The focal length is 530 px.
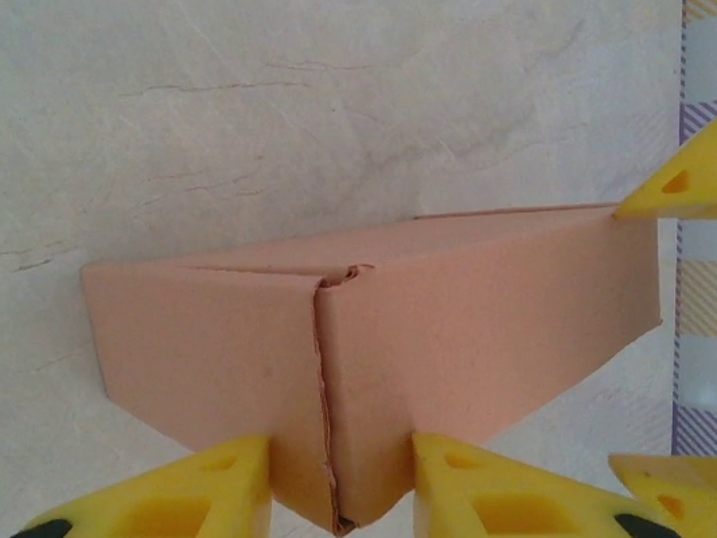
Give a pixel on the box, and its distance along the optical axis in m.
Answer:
(449, 328), 0.096 m

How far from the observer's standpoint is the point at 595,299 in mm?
143

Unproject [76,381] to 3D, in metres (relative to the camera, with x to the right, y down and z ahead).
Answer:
(-0.080, 0.032, 0.145)

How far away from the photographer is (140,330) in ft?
0.397

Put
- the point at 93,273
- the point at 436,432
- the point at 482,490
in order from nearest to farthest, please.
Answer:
the point at 482,490, the point at 436,432, the point at 93,273

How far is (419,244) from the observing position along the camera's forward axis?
10.9 cm

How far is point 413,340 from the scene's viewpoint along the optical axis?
8.9 centimetres

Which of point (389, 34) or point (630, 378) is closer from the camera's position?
point (389, 34)

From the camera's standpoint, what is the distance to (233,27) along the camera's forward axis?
17.5 cm

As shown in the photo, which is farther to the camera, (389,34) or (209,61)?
(389,34)

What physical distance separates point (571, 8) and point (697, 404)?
495 millimetres

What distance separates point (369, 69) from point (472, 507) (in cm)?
19.3

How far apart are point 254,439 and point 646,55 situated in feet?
1.677

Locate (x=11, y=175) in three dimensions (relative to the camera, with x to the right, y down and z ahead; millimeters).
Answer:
(-90, -24, 131)

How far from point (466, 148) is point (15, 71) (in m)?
0.205

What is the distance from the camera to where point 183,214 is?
16.6 centimetres

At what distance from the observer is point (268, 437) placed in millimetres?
88

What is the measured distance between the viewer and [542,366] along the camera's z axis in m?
0.123
